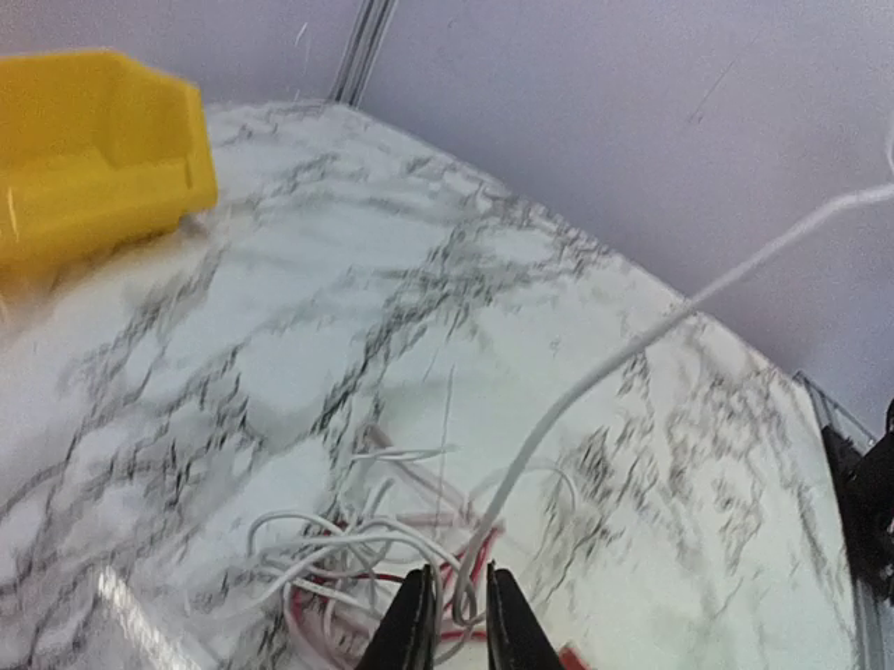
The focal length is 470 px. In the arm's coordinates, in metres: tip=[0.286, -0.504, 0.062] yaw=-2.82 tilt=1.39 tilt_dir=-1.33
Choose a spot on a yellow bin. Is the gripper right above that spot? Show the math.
Yellow bin: at (104, 136)
Spot straight below the gripper: (399, 646)
Gap right in the picture ≈ -0.260 m
Gap up in the picture ≈ 0.247 m
Picture right, in the arm's axes = (cos(yaw), sin(yaw)) = (cos(-2.82), sin(-2.82)) = (-0.949, -0.316)
Picture up, in the arm's axes = (-sin(yaw), cos(yaw)) = (0.316, -0.949)
Move = gap right × picture right + gap up × picture up = -0.260 × (-0.949, -0.316) + 0.247 × (0.316, -0.949) = (0.325, -0.152) m
Target = tip + move = (0.286, -0.504) + (0.325, -0.152) = (0.611, -0.656) m
Distance to move = √(0.325² + (-0.152)²) = 0.359 m
Lined up (within 0.02 m)? 0.359 ≥ 0.02, so no
